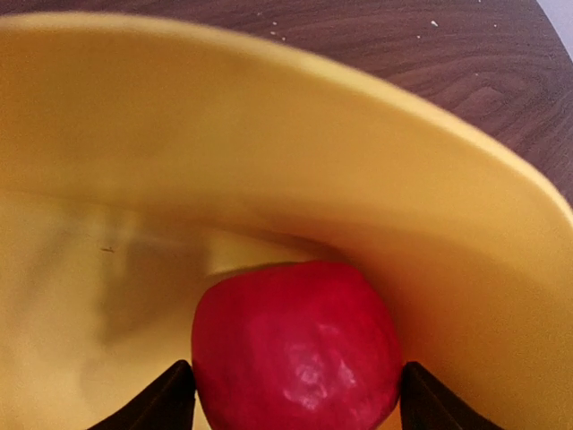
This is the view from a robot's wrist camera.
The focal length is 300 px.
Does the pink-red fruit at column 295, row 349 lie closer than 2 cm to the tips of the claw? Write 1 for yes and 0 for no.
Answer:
0
